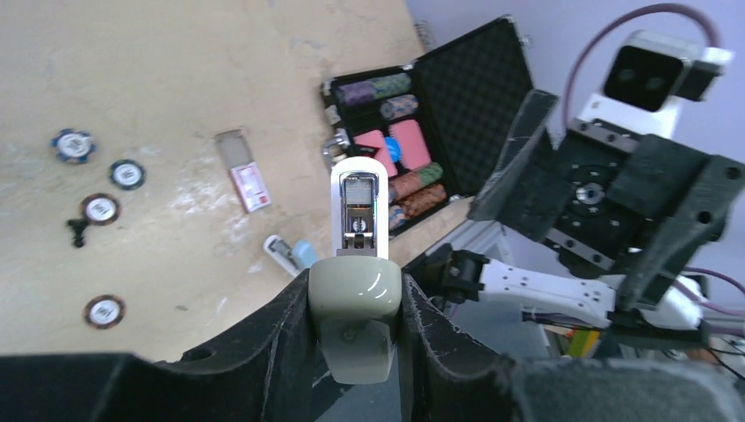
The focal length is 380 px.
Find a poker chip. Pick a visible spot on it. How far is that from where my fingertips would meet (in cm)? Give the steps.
Where the fingertips would meet: pixel (358, 276), depth ~ 14.8 cm
Poker chip: pixel (125, 170), depth ~ 47.0 cm
Forward = object depth - fingertip depth = 47.0 - 14.8 = 32.2 cm
Right of the fingertips ~ -31.0 cm
Down from the fingertips ~ -7.9 cm
Total distance = sqrt(forward**2 + right**2 + down**2) = sqrt(32.2**2 + (-31.0)**2 + (-7.9)**2) = 45.4 cm
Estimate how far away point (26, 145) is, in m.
0.42
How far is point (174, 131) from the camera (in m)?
0.51
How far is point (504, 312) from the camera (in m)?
0.91
